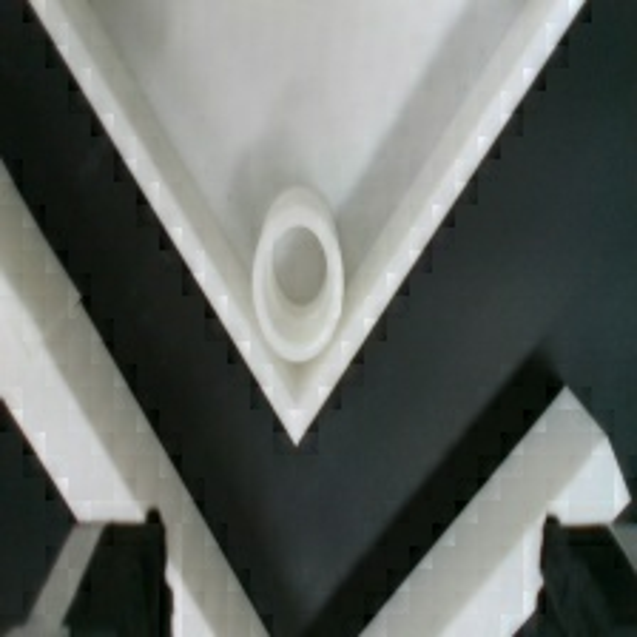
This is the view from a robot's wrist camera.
The distance between the lens and the spot at pixel <55, 436> is 16.9 centimeters.
The distance between the lens and the round socket at <297, 277> is 18.9 centimeters.
The distance between the lens and the spot at pixel <78, 373> is 17.2 centimeters.
The distance between the lens and the spot at pixel <590, 129> is 18.5 centimeters.
The distance between the lens and the spot at pixel <328, 541> is 21.1 centimeters.
The distance between the lens and the spot at pixel <419, 231> is 15.8 centimeters.
